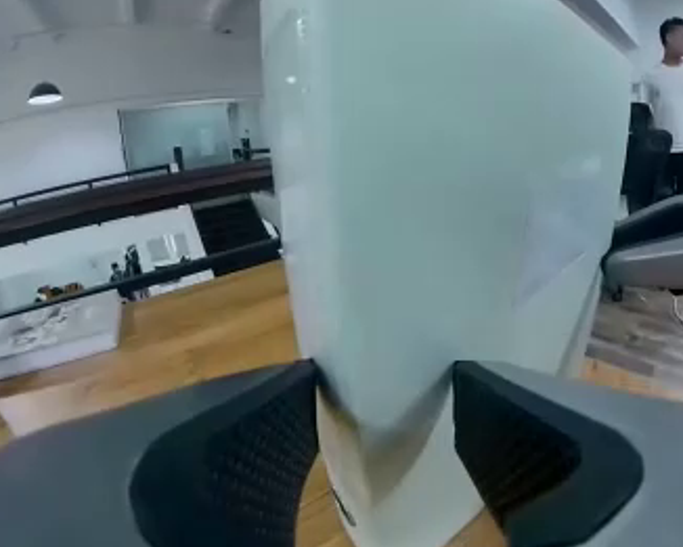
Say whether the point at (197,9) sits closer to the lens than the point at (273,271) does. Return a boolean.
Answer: false
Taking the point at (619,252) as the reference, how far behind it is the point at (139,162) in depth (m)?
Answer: 5.85 meters
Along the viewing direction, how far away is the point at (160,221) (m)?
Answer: 5.92 meters
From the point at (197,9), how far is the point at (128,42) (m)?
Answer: 1.48 meters
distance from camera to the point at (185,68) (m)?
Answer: 5.26 meters
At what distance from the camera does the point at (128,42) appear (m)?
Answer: 4.45 meters
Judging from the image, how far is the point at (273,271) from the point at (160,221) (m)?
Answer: 6.31 meters
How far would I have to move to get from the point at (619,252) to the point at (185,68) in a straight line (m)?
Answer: 7.30 meters
